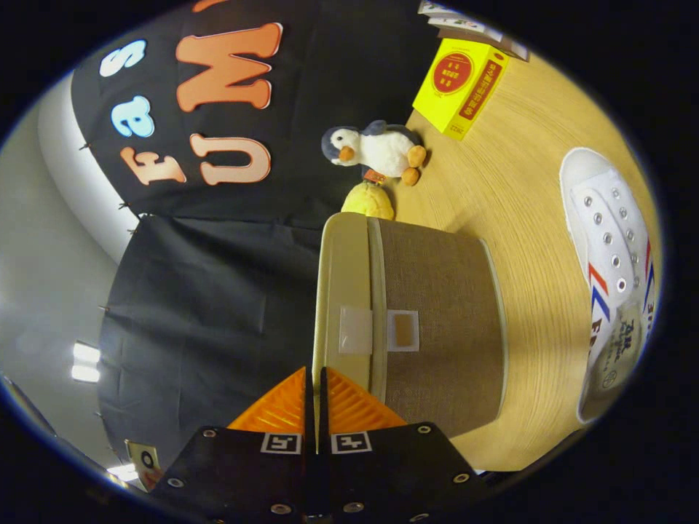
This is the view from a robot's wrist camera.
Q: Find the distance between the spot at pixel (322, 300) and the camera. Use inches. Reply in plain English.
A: Along the camera's viewing axis, the spot at pixel (322, 300) is 6.6 in out.
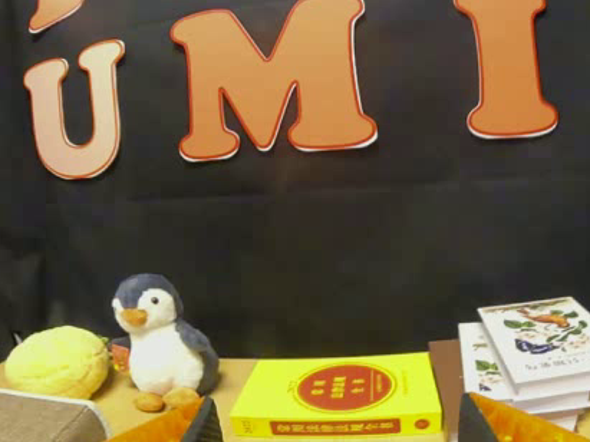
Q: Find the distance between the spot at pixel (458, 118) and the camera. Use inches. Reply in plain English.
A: Along the camera's viewing axis, the spot at pixel (458, 118) is 29.0 in out.
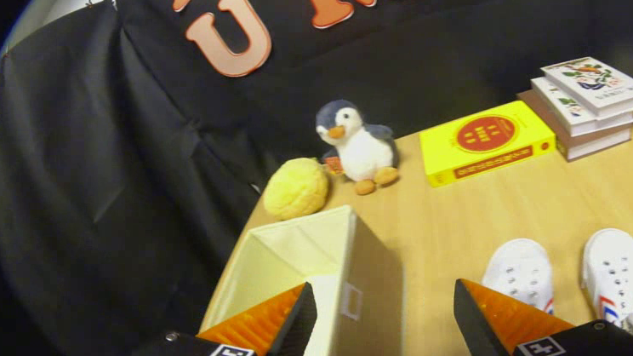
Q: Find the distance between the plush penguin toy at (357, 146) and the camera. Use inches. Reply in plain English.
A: Along the camera's viewing axis, the plush penguin toy at (357, 146) is 22.6 in out.
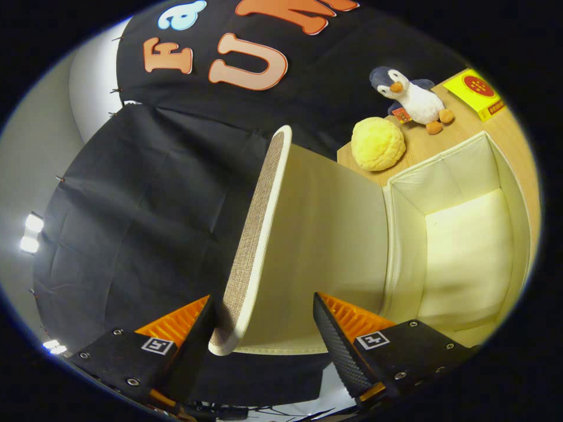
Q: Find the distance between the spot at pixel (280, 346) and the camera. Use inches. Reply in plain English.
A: Along the camera's viewing axis, the spot at pixel (280, 346) is 4.9 in out.
